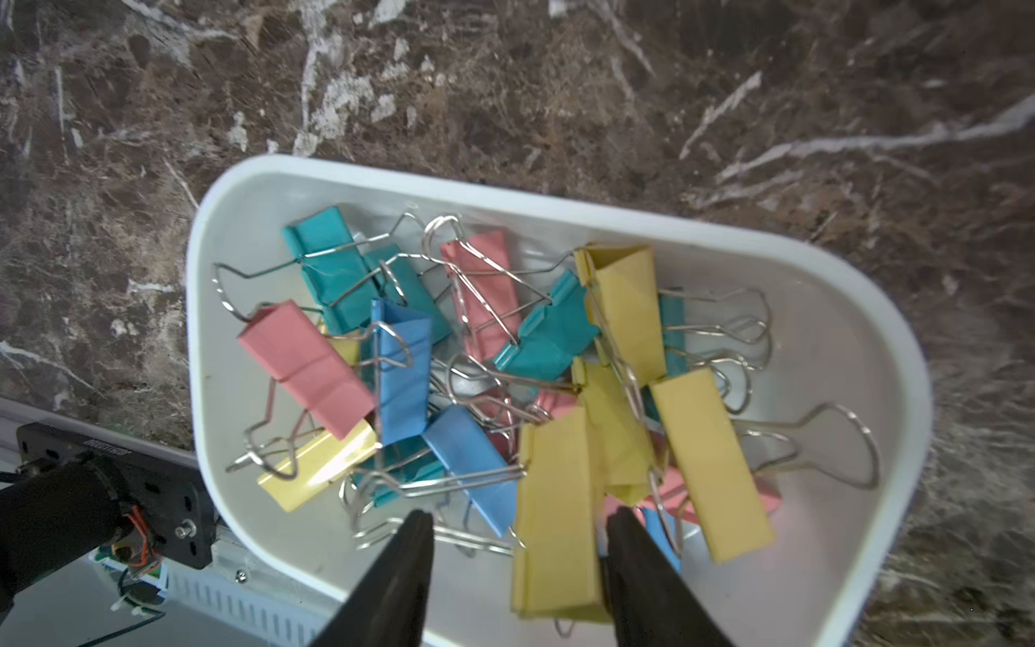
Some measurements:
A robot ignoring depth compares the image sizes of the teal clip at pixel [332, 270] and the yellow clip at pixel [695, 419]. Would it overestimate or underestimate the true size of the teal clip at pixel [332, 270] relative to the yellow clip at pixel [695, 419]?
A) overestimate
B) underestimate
B)
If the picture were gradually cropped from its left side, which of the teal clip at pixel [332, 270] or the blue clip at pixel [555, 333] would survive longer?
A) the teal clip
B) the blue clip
B)
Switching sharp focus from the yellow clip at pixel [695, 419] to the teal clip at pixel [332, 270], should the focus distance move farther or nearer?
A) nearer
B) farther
B)
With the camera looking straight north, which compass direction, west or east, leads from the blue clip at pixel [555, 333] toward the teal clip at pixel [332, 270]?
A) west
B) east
A)
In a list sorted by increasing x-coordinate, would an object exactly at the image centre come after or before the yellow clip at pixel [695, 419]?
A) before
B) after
A)
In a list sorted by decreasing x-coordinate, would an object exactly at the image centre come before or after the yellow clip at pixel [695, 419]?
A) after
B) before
A)
